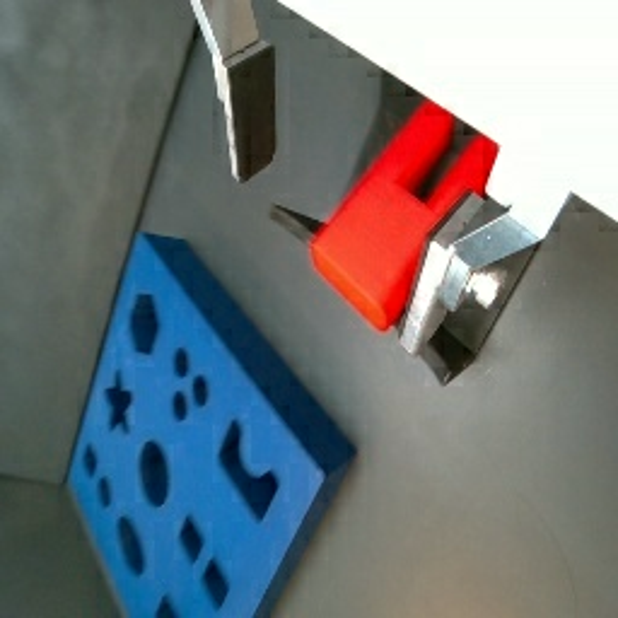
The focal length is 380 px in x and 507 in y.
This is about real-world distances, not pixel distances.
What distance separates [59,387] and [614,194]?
52.9cm

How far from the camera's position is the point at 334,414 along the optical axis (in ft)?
0.933

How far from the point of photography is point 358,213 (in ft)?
0.658

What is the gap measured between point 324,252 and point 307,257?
0.102 meters

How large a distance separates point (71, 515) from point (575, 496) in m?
0.542

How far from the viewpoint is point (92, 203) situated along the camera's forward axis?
0.392 m

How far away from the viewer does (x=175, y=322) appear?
1.005 ft

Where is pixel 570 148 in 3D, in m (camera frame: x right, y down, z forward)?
(0.045, -0.020, 0.062)

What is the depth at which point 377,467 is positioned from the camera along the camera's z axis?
266mm

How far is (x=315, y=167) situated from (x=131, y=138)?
20.5 cm

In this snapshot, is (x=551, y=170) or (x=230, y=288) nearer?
(x=551, y=170)

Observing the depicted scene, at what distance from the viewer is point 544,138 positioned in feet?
0.214

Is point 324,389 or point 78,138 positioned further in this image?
point 78,138

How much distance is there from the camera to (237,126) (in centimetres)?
14.1

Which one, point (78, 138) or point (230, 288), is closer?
point (230, 288)

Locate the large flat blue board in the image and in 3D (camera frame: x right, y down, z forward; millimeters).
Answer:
(199, 445), at (-79, 78, 292)

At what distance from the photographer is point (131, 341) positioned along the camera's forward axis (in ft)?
1.113

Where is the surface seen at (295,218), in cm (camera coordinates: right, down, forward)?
(-0.4, -4.1, 22.4)
